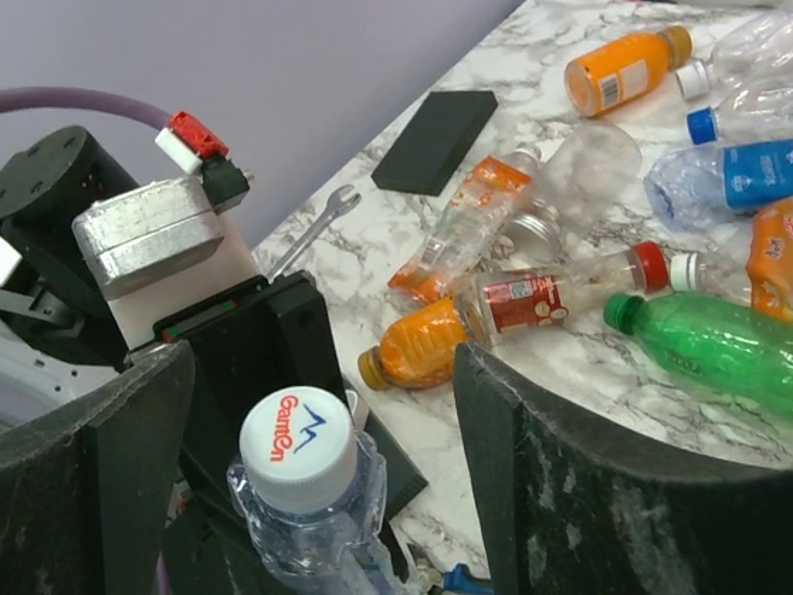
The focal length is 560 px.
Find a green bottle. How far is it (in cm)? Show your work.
Pixel: (712, 341)
Opposite edges: (692, 379), (719, 298)
Apparent span = √((719 - 692)² + (379 - 298)²) = 85 px
True span ≈ 5.8 cm
Depth = focal length · true span / apparent span = 560 · 5.8 / 85 = 38.2 cm
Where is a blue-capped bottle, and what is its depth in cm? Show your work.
Pixel: (700, 186)
Opposite edges: (713, 143), (733, 219)
Apparent span = √((733 - 713)² + (219 - 143)²) = 79 px
True span ≈ 6.8 cm
Depth = focal length · true span / apparent span = 560 · 6.8 / 79 = 48.2 cm
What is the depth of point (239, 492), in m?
0.165
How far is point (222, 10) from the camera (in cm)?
67.9
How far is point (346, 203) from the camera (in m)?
0.746
